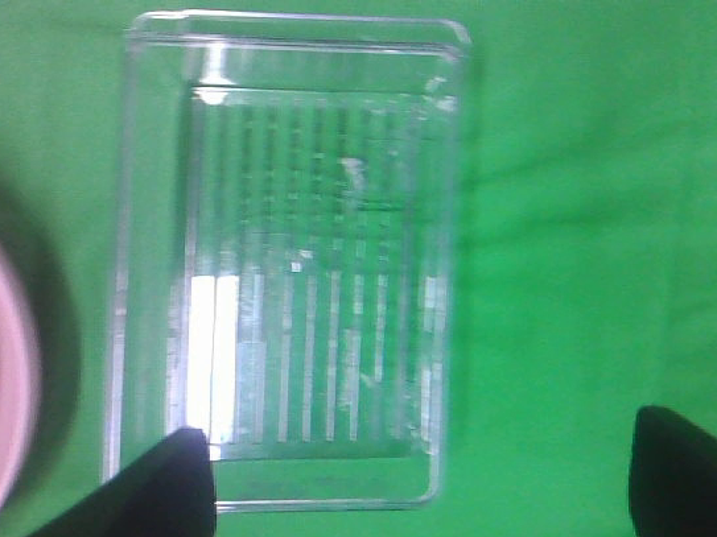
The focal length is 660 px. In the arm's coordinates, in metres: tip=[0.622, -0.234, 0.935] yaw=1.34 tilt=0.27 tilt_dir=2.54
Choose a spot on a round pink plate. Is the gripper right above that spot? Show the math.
Round pink plate: pixel (12, 350)
Going straight down, the gripper lands at: (359, 312)
Gap right in the picture ≈ -0.153 m
Gap up in the picture ≈ -0.015 m
Picture right, in the arm's axes = (cos(yaw), sin(yaw)) = (cos(1.34), sin(1.34)) = (0.229, 0.973)
Picture up, in the arm's axes = (-sin(yaw), cos(yaw)) = (-0.973, 0.229)
Move = gap right × picture right + gap up × picture up = -0.153 × (0.229, 0.973) + (-0.015) × (-0.973, 0.229) = (-0.020, -0.152) m
New position = tip + move = (0.622, -0.234) + (-0.020, -0.152) = (0.602, -0.386) m
Length of the move = √((-0.020)² + (-0.152)²) = 0.153 m
Lined up (within 0.02 m)? 0.153 ≥ 0.02, so no
